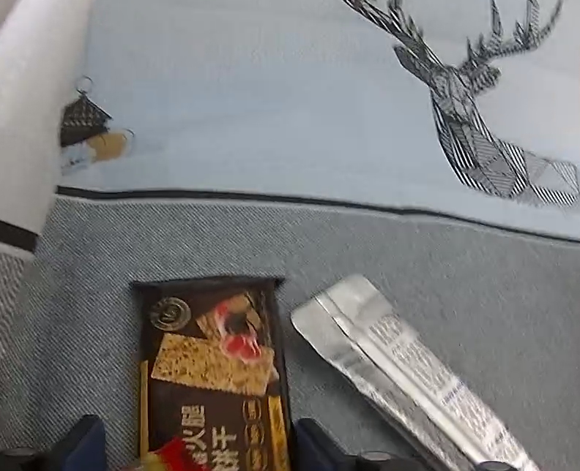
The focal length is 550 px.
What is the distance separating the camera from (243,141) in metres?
0.27

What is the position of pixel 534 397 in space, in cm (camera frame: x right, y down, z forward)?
(10.2, 6.2, 19.9)

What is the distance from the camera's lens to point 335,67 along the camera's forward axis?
1.068 ft

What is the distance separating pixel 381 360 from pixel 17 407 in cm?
12.4

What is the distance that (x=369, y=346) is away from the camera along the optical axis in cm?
18.9

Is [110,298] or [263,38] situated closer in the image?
[110,298]

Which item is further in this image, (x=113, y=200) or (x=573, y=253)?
(x=573, y=253)

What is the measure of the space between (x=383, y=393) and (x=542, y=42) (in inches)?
12.29

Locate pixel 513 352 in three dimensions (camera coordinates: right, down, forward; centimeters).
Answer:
(9.6, 4.6, 21.2)

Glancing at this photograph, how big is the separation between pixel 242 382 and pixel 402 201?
0.14 meters

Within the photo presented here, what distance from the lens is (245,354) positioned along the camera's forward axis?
16.5cm

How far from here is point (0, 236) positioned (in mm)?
112

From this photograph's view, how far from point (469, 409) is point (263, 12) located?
255 millimetres

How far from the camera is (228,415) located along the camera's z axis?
0.15 m

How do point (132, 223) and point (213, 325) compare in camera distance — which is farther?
point (132, 223)

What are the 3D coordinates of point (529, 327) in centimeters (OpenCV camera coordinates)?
(10.8, 3.8, 22.4)

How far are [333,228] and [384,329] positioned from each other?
0.06 m

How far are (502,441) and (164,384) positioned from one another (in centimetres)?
11.6

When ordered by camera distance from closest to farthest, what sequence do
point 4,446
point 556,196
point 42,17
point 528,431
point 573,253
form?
point 42,17, point 4,446, point 528,431, point 573,253, point 556,196

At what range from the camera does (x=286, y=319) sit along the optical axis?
199 mm

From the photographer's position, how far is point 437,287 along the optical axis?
22.7 centimetres

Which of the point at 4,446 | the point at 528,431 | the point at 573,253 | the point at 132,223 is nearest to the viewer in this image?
the point at 4,446

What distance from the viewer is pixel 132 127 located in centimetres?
27.3
